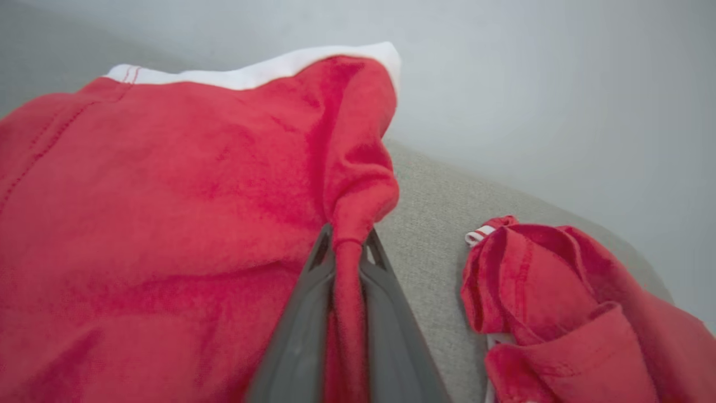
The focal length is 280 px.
the point at (x=526, y=111) to the point at (x=650, y=30) straight line (meters): 0.136
Euclidean the point at (x=372, y=35)–the point at (x=423, y=178) (meters): 0.199
straight-line distance the point at (x=425, y=40) to the point at (x=493, y=106) (meters): 0.124
the point at (x=425, y=40) depth value (meters): 0.320
camera depth of the point at (x=493, y=106) (meters): 0.357
